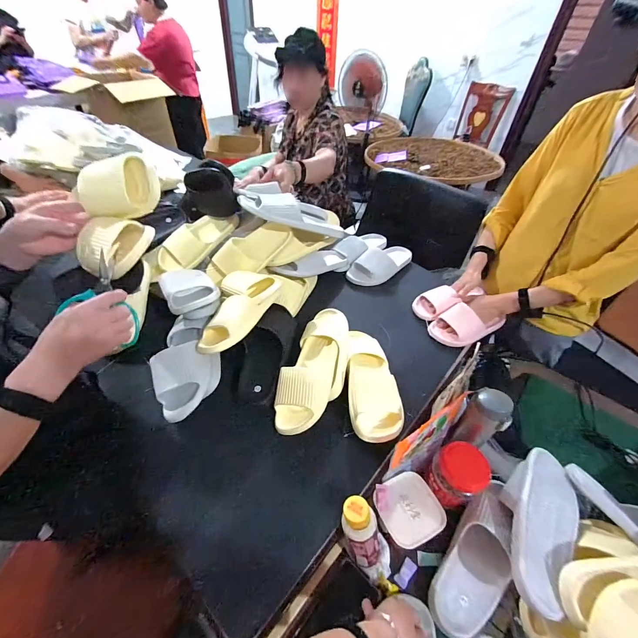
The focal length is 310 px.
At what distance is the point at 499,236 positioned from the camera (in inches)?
34.76

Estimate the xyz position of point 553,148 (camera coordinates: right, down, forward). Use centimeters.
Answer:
(57.8, -42.0, 76.2)

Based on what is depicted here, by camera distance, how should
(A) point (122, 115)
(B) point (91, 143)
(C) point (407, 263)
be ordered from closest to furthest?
(C) point (407, 263) → (B) point (91, 143) → (A) point (122, 115)

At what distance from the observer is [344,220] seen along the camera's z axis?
62.15 inches

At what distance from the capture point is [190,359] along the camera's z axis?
62.0 centimetres

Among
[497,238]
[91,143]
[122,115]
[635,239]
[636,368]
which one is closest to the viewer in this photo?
[635,239]

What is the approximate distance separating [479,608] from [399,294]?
0.699 meters

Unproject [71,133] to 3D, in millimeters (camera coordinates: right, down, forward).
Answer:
(-987, -740, 1234)

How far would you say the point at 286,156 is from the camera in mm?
1468

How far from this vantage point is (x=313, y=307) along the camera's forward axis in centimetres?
89.9

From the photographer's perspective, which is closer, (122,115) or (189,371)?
(189,371)

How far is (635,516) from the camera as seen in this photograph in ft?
1.965

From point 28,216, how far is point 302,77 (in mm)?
1086

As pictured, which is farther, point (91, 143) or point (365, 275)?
point (91, 143)

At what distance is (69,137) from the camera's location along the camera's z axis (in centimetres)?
123.4

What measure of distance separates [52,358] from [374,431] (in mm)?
515

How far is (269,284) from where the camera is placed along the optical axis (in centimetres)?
71.9

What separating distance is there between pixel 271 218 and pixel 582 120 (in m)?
0.751

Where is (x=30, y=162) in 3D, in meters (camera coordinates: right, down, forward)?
(-1.079, -0.584, 1.156)

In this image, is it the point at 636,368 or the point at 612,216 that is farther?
the point at 636,368

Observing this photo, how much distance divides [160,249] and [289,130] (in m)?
0.967

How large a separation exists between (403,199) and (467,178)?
127.5cm

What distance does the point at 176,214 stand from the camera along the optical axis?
34.75 inches
